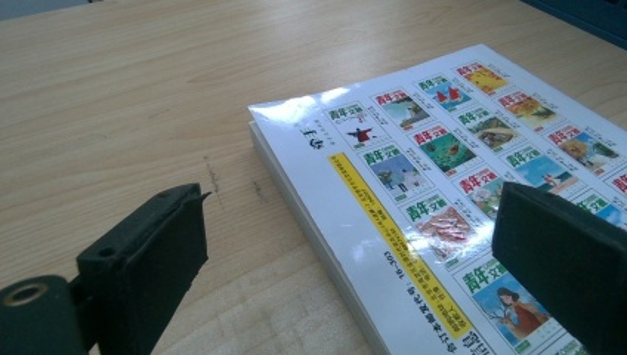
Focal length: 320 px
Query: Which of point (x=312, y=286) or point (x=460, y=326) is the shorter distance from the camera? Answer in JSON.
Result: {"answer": "point (x=460, y=326)"}
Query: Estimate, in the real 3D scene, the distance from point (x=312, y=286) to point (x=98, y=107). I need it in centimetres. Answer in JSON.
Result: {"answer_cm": 19.8}
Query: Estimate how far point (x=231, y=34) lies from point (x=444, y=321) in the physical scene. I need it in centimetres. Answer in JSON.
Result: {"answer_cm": 27.2}
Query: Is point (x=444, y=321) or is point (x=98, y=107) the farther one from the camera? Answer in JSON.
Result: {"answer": "point (x=98, y=107)"}
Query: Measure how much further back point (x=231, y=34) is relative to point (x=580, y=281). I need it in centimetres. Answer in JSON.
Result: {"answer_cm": 22.2}
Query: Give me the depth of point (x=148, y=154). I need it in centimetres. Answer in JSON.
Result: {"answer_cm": 19.7}
